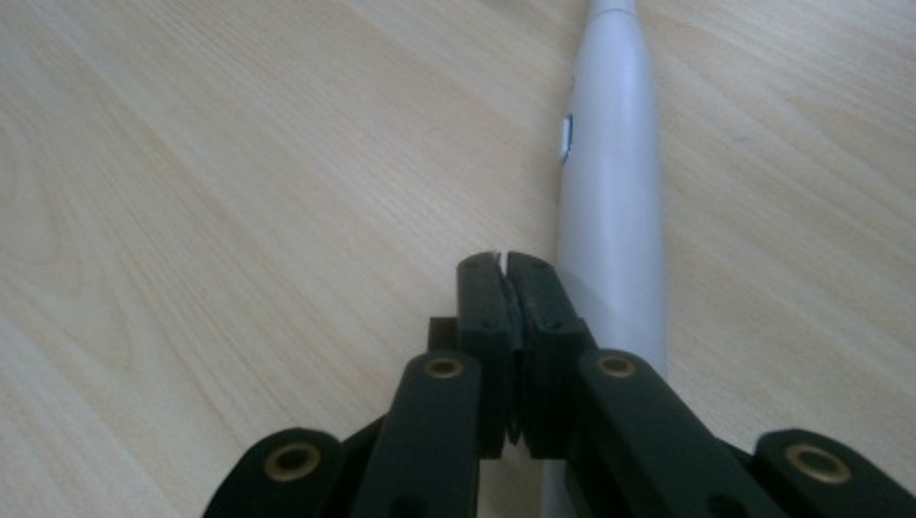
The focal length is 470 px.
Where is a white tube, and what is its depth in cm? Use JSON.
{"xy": [612, 247], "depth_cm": 10.0}
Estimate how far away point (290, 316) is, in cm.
13.0
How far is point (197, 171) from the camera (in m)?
0.150
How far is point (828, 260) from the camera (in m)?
0.125
